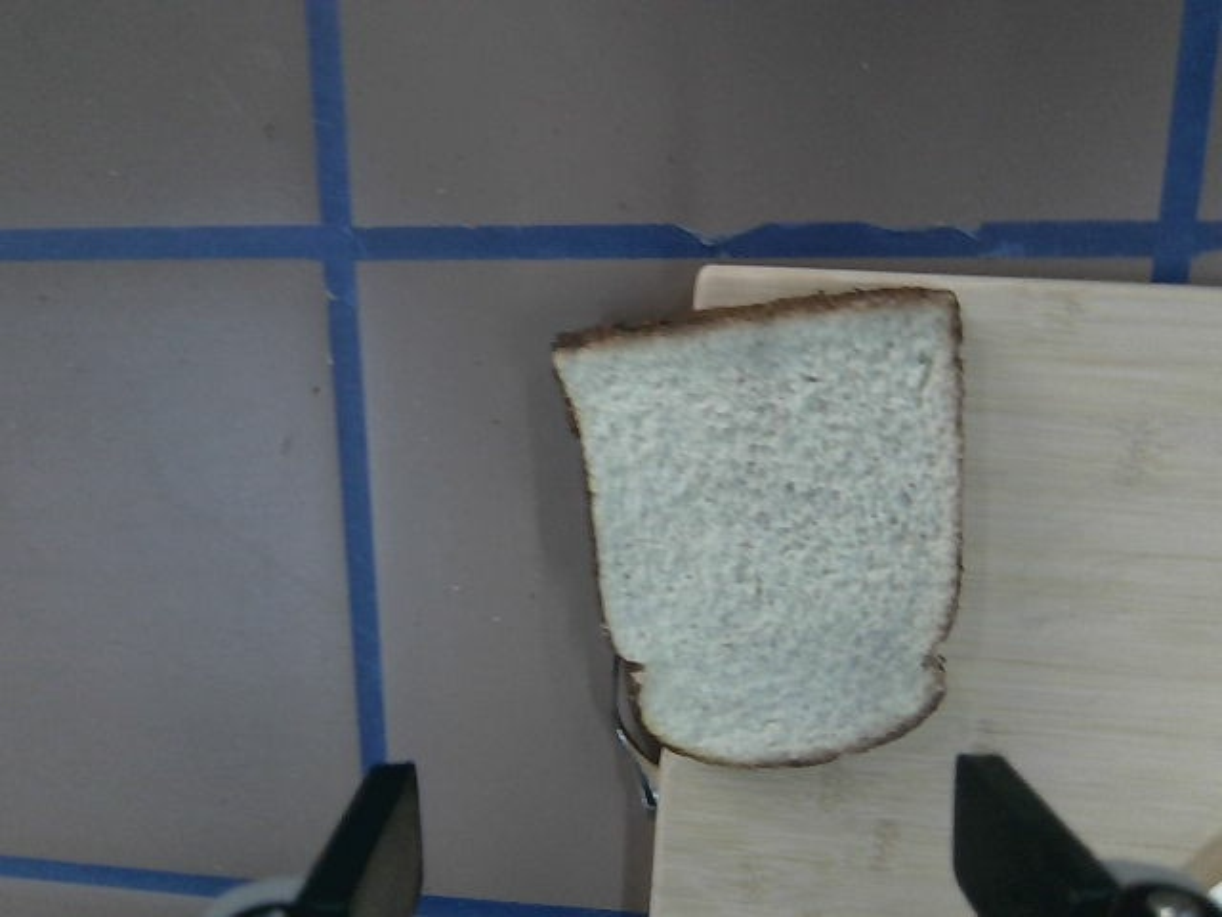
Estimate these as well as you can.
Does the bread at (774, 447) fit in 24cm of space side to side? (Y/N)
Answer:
Y
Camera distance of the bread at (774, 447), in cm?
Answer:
The camera is 23.7cm from the bread at (774, 447).
